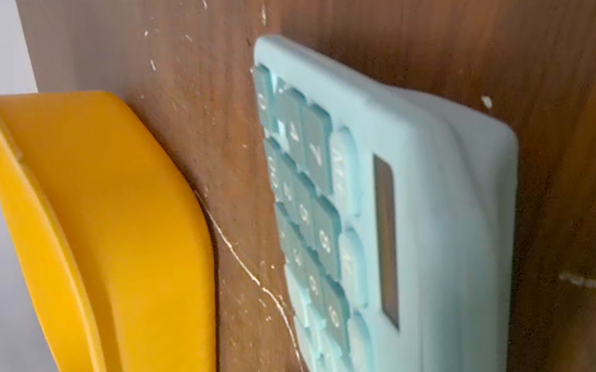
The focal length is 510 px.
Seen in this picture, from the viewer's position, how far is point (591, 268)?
10.1 centimetres

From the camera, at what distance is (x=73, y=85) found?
0.443 metres

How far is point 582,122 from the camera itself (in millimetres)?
96

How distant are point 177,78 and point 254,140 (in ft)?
0.224

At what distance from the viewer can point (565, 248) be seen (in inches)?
4.16

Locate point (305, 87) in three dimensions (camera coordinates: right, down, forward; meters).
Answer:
(0.003, -0.020, 0.115)

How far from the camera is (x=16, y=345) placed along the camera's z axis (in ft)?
2.392

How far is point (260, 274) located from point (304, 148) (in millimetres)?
144

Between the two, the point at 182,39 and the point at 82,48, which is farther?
the point at 82,48

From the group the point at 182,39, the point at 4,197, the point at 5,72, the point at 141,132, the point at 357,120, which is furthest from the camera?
the point at 5,72

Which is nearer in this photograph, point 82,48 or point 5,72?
point 82,48

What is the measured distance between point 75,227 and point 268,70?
0.500 ft

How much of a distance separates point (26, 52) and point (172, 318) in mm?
356

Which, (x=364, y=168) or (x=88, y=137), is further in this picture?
(x=88, y=137)

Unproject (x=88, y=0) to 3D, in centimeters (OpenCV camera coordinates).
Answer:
(-11.2, -9.8, 35.3)

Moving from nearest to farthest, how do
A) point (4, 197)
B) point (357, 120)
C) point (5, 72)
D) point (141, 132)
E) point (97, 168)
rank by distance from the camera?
point (357, 120), point (97, 168), point (141, 132), point (4, 197), point (5, 72)

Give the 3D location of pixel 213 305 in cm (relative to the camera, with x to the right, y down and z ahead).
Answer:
(-4.3, 6.4, 31.4)

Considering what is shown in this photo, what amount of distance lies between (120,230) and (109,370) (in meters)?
0.069

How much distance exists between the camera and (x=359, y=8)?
149mm

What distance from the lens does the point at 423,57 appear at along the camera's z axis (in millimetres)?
131

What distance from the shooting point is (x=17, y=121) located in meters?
0.295

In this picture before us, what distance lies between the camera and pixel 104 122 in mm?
313
